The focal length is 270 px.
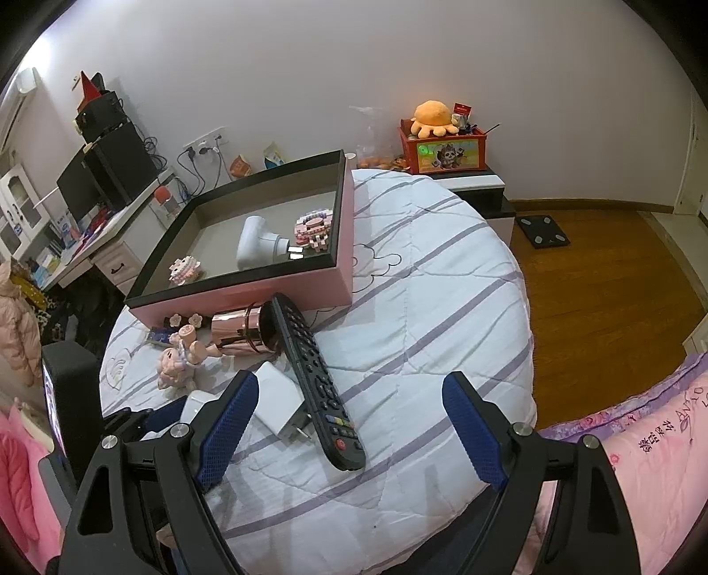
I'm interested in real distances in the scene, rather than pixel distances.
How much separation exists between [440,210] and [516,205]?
4.445 ft

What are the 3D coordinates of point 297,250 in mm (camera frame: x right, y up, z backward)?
(-53, 55, -278)

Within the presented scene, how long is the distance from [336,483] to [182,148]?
1490mm

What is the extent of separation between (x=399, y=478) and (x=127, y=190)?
1.365 meters

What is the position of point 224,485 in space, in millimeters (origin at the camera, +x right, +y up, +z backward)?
(-94, -138, -157)

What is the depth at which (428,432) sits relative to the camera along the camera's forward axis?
15.6cm

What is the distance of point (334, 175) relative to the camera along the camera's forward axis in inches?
14.52

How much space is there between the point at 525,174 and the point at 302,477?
5.201 feet

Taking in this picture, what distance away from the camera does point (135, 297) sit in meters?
0.251

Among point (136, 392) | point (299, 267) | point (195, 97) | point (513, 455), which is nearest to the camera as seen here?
point (513, 455)

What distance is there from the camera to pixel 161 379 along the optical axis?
213 millimetres

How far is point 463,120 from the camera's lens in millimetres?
882

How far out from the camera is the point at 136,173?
867 mm

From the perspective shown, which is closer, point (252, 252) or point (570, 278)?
point (252, 252)

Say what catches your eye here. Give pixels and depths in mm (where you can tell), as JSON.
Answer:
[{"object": "plain pale wall", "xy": [398, 58]}, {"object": "low cabinet", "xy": [478, 186], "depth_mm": 857}, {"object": "cluttered white desk", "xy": [111, 261]}, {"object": "wooden floor", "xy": [611, 283]}]

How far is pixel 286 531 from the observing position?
130 mm

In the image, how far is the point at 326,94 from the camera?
88.8cm

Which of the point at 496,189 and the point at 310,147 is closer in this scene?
the point at 496,189
